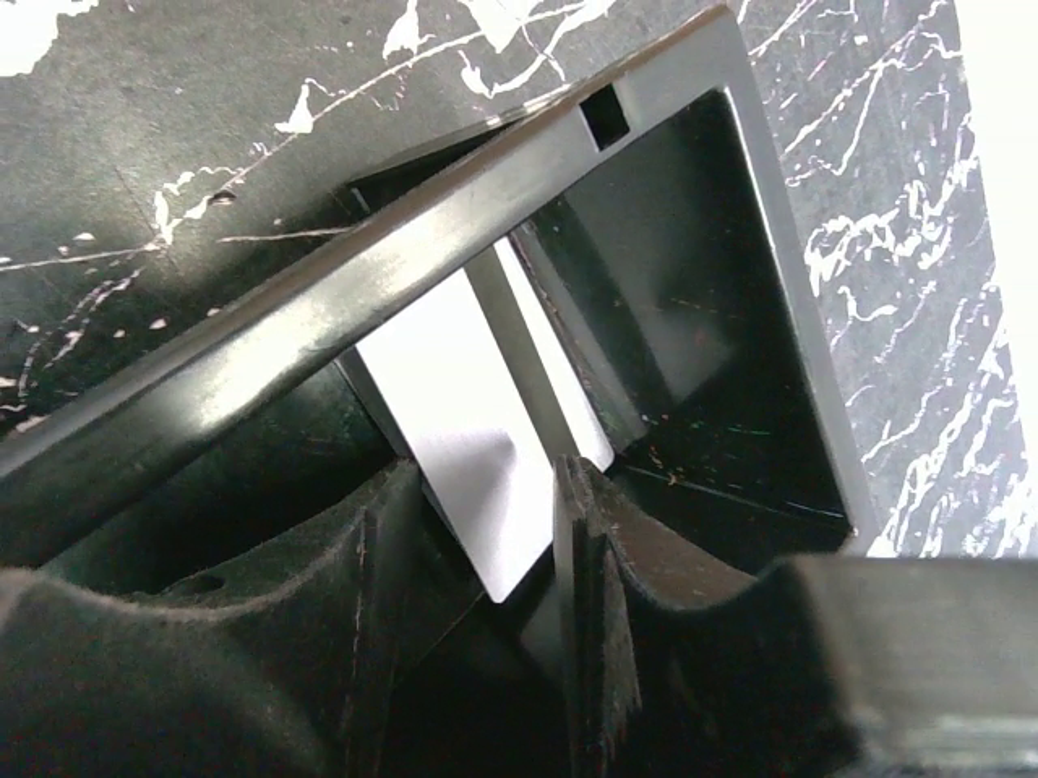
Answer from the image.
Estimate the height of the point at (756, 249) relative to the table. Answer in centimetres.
Relative to the table, the height of the point at (756, 249) is 7.5 cm.
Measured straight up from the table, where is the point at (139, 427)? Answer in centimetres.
Relative to the table, the height of the point at (139, 427) is 7.7 cm.
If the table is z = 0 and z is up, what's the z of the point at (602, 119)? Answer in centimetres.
The point at (602, 119) is 7.6 cm above the table.
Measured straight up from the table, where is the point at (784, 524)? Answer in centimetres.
Relative to the table, the height of the point at (784, 524) is 6.1 cm.
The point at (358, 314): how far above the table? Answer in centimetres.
The point at (358, 314) is 7.7 cm above the table.
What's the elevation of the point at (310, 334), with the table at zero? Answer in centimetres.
The point at (310, 334) is 7.7 cm above the table.
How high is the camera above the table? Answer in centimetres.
The lens's height over the table is 14.5 cm.
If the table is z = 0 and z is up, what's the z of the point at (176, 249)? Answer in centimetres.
Measured up from the table, the point at (176, 249) is at 0.0 cm.
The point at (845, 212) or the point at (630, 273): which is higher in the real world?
The one that's higher is the point at (630, 273).
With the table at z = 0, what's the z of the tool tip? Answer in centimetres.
The tool tip's height over the table is 2.2 cm.
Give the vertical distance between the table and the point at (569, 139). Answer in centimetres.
Relative to the table, the height of the point at (569, 139) is 7.8 cm.
